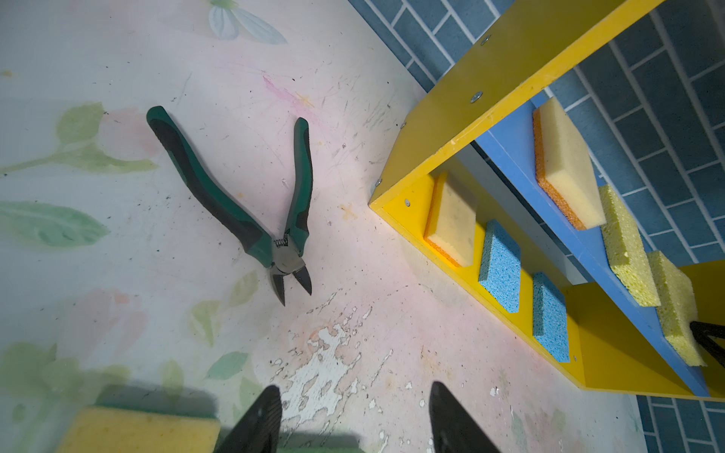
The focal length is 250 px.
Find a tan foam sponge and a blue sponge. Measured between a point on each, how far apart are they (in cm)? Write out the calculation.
Tan foam sponge: at (565, 172), depth ≈ 20.5 cm
Blue sponge: at (499, 277), depth ≈ 37.0 cm
Difference in the image plane ≈ 10.7 cm
Depth difference = 37.0 − 20.5 = 16.5 cm
Straight-line distance = √(difference in the image plane² + depth difference²) = √(10.7² + 16.5²) = 19.7 cm
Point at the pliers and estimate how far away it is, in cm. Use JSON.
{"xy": [278, 253], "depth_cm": 21.3}
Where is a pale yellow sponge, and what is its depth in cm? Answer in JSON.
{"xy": [628, 261], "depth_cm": 25.2}
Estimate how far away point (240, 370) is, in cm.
18.8
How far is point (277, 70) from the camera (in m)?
0.29
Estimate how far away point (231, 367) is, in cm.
18.5
